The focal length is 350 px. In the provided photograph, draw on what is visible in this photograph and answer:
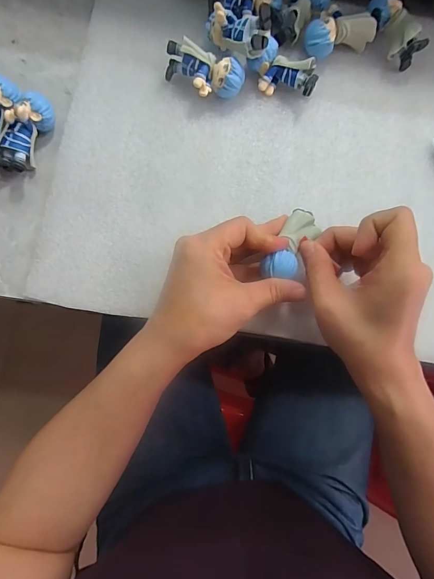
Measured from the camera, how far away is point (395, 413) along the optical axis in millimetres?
225

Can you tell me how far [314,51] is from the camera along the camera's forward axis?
0.302 meters

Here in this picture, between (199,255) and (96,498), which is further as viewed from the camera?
(96,498)

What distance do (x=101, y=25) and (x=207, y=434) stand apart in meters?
0.453

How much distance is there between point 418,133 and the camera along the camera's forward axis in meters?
0.313

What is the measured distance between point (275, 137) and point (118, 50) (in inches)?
6.07

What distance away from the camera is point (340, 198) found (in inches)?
11.82

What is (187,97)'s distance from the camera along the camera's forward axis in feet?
0.994

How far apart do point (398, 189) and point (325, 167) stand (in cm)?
6.7

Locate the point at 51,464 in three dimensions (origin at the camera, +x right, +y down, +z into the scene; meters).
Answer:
(-0.114, 0.121, 0.242)

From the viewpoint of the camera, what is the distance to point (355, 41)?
1.014 ft

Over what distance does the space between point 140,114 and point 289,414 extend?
406 mm

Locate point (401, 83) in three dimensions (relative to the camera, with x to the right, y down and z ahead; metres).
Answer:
(0.168, -0.187, 0.322)

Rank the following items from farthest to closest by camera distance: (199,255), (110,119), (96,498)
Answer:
(110,119)
(96,498)
(199,255)

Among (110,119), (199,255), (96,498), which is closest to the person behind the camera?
(199,255)

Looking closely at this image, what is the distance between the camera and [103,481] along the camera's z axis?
0.251 m

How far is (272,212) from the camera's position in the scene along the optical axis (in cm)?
29.4

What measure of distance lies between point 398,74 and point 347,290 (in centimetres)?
23.6

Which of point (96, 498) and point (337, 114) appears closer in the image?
point (96, 498)

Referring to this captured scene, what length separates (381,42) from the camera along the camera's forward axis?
12.43 inches

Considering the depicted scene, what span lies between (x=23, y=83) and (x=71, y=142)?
7.0cm

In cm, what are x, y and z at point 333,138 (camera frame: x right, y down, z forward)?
(10.2, -13.2, 30.8)

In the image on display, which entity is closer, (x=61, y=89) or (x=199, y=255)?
(x=199, y=255)
